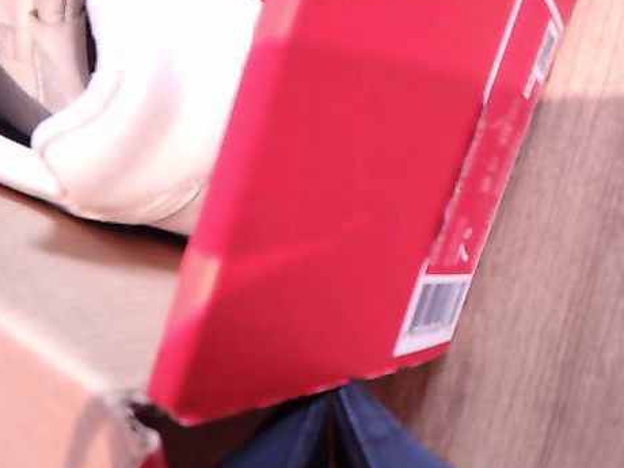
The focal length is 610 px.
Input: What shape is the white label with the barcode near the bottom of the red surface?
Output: It is roughly rectangular.
Input: dist the box at x=124, y=82 to the spot at x=271, y=265?
Output: 0.067m
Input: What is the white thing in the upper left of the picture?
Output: A white shoe
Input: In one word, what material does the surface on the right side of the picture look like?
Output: Wood
